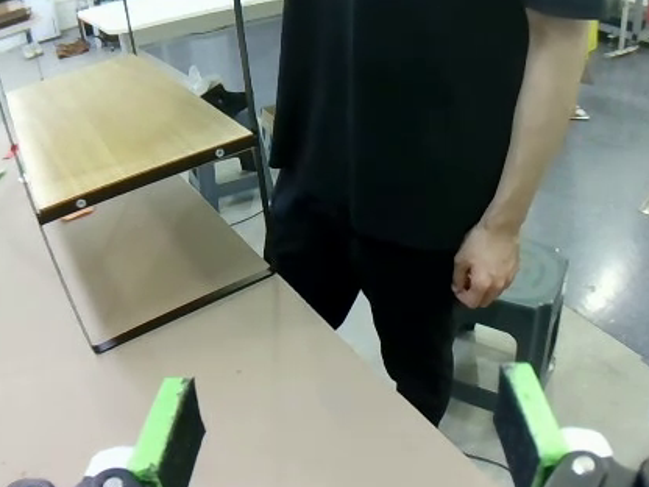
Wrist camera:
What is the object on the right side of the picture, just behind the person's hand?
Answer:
A dark grey-green plastic stool
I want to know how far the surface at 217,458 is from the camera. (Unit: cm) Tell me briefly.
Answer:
About 41.0 centimeters.
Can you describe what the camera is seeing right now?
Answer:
A table with a wood-topped shelf in a thin black frame fills the left side, and someone in dark clothes stands just beyond the table's edge. A plastic stool is behind them on a smooth floor, with more tables in the background. Two gripper fingers with bright green edges show at the bottom of the view.
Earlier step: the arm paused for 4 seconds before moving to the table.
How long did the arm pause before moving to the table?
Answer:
4 seconds
